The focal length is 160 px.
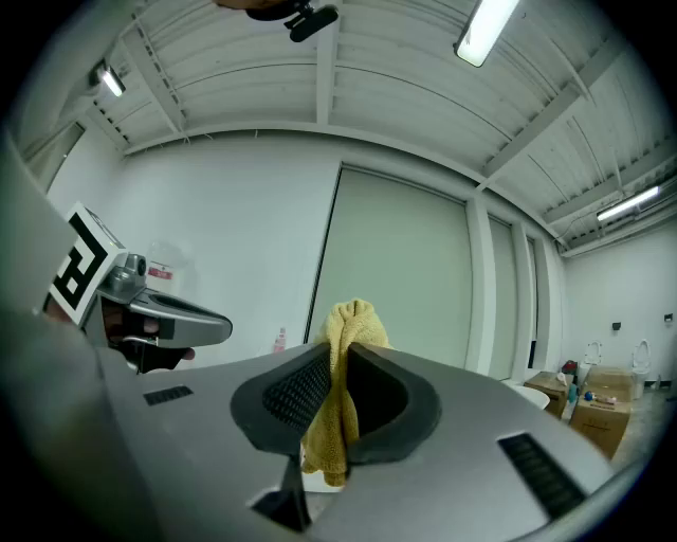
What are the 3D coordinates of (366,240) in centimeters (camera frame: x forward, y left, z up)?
(138.9, -24.5, 23.4)

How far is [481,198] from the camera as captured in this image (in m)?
1.480

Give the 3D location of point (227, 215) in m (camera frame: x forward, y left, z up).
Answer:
(1.175, 0.949, 0.444)

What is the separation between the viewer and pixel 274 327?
1.018 metres

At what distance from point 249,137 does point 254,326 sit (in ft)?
6.591

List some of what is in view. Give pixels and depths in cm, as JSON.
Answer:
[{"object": "cloth", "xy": [342, 386], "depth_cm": 9.9}]

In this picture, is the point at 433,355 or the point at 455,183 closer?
the point at 433,355

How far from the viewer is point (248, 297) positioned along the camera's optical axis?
41.18 inches

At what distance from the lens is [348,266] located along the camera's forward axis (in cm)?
132.4

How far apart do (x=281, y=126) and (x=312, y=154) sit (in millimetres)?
474

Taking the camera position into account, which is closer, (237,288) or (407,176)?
(237,288)

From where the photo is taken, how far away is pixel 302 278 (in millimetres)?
1106

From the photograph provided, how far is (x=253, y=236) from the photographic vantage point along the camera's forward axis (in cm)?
114.9

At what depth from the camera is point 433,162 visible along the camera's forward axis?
4.814 ft

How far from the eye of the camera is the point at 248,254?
3.660 ft

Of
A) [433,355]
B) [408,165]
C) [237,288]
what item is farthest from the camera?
[408,165]

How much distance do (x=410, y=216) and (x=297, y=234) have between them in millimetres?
1117

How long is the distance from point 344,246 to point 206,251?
1.165 m
